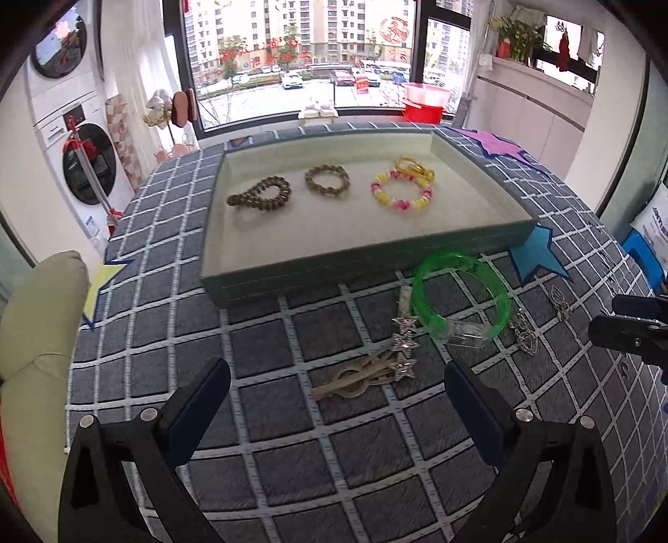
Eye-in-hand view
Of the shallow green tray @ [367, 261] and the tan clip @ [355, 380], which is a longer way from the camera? the shallow green tray
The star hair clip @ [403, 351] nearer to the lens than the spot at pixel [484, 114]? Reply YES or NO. YES
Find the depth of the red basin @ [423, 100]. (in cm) 141.6 cm
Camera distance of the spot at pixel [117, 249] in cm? 21.2 cm
